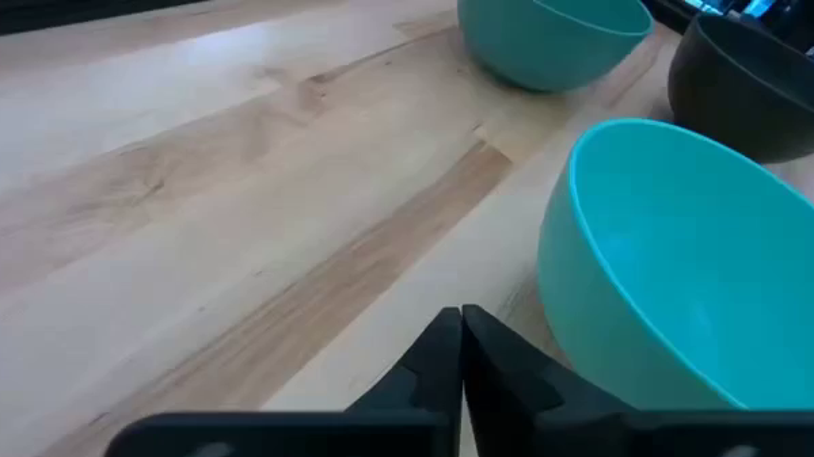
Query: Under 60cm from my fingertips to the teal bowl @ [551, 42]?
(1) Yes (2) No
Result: (1) Yes
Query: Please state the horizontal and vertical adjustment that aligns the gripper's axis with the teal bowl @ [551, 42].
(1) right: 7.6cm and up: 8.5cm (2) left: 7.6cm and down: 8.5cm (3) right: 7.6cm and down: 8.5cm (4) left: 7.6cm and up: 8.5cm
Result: (1) right: 7.6cm and up: 8.5cm
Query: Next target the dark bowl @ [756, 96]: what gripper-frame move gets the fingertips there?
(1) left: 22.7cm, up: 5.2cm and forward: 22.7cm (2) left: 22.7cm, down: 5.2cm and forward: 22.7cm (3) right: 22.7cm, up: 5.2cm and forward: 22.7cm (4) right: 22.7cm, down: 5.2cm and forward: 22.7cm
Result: (3) right: 22.7cm, up: 5.2cm and forward: 22.7cm
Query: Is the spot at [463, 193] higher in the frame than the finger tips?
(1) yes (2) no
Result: (1) yes
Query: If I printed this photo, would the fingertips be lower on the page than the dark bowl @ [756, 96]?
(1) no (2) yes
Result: (2) yes
